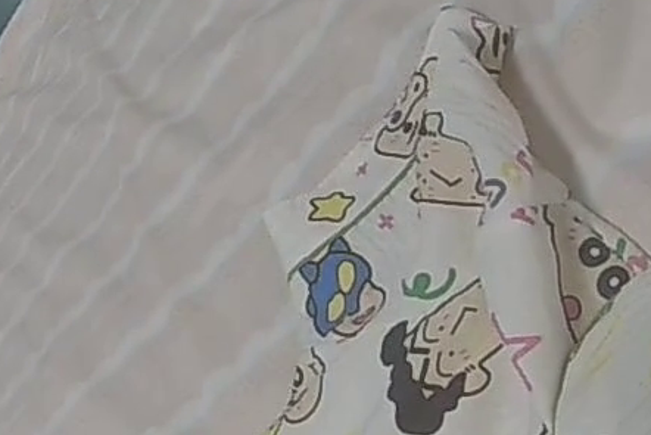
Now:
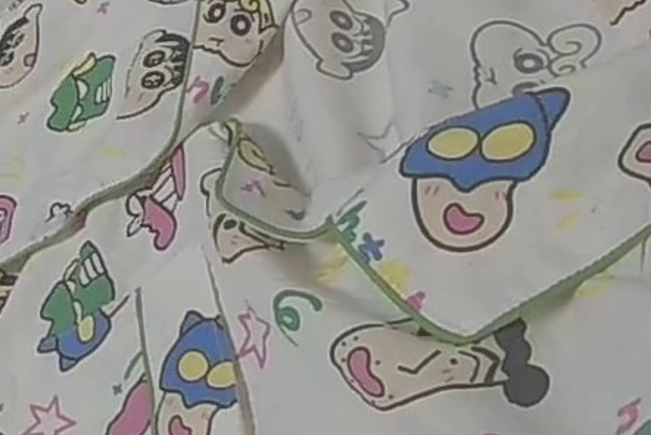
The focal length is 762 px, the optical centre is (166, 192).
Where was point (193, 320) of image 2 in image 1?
out of view
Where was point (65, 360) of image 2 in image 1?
out of view
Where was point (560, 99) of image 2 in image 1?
out of view
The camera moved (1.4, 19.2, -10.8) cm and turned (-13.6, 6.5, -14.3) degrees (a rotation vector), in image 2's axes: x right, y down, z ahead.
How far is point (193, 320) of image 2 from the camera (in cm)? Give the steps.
Same point in image 1: out of view, so can't triangulate
Estimated depth: about 27.7 cm
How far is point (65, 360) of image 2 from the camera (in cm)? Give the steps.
Same point in image 1: out of view, so can't triangulate
Estimated depth: about 31.7 cm
